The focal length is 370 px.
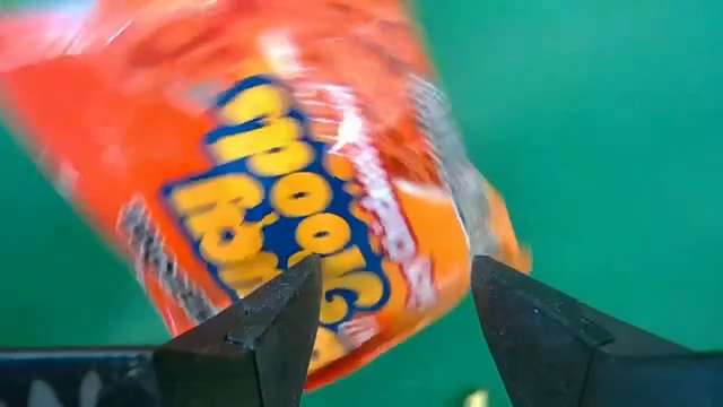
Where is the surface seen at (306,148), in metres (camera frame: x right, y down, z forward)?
(-0.018, -0.018, 0.113)

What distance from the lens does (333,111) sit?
0.373 ft

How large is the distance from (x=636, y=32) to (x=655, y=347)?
142 millimetres

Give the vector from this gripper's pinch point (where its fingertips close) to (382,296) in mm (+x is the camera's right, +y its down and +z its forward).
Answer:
(-4, 11, 11)

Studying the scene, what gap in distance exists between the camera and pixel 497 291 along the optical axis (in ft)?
0.292

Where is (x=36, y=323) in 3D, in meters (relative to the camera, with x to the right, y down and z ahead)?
(-0.126, 0.045, 0.139)

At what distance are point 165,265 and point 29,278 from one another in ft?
0.205

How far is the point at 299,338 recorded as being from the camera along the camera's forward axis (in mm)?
83

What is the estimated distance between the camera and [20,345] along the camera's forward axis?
5.50 inches

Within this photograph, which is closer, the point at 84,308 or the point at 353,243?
the point at 353,243

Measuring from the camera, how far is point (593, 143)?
5.96 inches

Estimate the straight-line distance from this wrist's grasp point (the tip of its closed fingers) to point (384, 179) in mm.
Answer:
29

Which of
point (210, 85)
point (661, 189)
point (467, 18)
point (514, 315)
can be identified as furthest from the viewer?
point (661, 189)

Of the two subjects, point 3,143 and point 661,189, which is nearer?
point 3,143

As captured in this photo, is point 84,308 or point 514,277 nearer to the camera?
point 514,277

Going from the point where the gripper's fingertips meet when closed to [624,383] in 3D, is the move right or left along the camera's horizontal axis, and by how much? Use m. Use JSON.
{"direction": "right", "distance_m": 0.027}

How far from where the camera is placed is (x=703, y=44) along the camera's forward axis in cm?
14.9

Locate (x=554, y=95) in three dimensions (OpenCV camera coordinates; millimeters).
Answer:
(76, -44, 145)

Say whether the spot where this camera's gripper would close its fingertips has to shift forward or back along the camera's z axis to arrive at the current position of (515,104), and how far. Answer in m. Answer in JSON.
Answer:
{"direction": "forward", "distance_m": 0.034}

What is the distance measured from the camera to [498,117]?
14.4 cm

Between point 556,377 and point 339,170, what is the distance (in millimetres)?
77

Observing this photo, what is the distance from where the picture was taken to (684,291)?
174mm

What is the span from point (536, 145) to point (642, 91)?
0.050 meters

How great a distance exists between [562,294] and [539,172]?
0.086 m

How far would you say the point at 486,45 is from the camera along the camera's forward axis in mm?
138

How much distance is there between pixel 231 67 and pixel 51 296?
113 mm

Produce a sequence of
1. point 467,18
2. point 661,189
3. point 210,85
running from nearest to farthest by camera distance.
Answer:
point 210,85 < point 467,18 < point 661,189
